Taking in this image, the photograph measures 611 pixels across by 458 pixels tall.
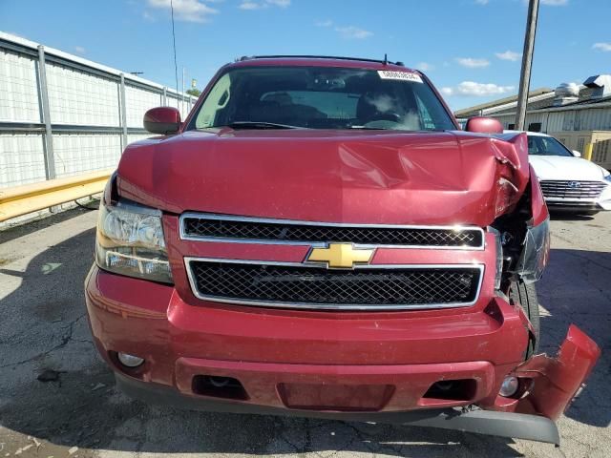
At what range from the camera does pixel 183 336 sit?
1.64 metres

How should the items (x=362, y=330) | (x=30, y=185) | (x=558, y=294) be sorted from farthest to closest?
(x=30, y=185)
(x=558, y=294)
(x=362, y=330)

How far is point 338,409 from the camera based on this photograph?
1735 mm

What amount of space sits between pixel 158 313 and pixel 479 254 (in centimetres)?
118

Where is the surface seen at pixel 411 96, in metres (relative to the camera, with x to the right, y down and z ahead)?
(0.75, -0.93, 3.30)

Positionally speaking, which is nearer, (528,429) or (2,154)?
(528,429)

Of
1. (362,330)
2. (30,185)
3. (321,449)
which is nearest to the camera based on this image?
(362,330)

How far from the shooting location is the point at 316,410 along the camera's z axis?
174 cm

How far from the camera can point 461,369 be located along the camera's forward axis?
166 centimetres

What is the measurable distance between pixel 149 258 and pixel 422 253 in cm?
100

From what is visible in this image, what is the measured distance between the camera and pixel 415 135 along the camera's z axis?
208 cm

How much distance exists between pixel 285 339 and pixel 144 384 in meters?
0.62

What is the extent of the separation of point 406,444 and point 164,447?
3.61 feet

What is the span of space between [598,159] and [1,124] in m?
15.7

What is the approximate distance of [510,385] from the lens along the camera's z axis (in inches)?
76.9

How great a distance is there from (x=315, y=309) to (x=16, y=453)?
4.88 ft

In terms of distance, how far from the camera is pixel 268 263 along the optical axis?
1671mm

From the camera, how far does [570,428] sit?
2.33 meters

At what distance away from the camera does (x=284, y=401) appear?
5.62ft

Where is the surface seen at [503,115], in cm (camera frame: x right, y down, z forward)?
(1052, -601, 2500)

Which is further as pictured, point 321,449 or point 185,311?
point 321,449

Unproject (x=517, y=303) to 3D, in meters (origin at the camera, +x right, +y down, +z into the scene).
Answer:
(0.83, 0.29, 1.83)

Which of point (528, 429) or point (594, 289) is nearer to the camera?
point (528, 429)
